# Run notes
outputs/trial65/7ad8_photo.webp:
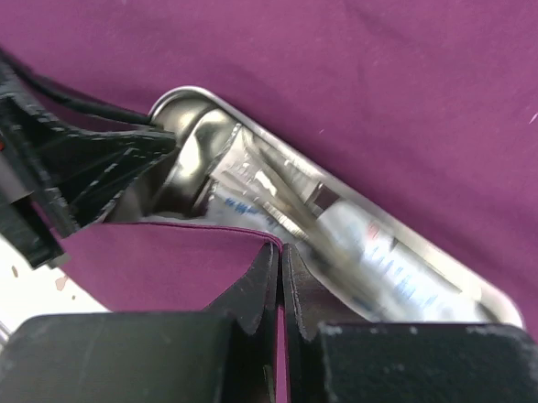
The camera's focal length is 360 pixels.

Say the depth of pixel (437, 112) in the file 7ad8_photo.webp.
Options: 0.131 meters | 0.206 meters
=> 0.206 meters
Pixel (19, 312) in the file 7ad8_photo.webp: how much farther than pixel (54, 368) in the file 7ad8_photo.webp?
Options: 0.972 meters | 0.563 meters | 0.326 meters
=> 0.326 meters
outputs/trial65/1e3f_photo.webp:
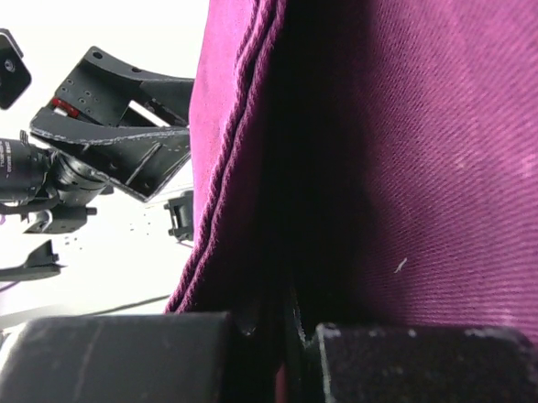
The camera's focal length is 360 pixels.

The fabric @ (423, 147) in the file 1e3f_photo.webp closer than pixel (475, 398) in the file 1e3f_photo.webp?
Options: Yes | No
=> No
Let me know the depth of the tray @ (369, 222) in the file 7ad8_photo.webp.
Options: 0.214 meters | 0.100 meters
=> 0.214 meters
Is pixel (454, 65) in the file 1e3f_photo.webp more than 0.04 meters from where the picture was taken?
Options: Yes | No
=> Yes
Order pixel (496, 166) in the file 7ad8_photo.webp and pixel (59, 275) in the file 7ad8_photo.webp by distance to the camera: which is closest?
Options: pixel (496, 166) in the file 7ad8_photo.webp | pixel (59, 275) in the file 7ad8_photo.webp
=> pixel (496, 166) in the file 7ad8_photo.webp
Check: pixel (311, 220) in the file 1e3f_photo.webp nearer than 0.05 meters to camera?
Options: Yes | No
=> No
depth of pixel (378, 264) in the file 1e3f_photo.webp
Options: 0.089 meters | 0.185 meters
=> 0.089 meters
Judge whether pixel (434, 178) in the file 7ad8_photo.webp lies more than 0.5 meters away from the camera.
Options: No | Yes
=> No
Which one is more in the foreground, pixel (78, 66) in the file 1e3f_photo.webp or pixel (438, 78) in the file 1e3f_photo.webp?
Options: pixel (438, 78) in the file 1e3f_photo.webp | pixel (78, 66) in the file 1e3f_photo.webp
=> pixel (438, 78) in the file 1e3f_photo.webp
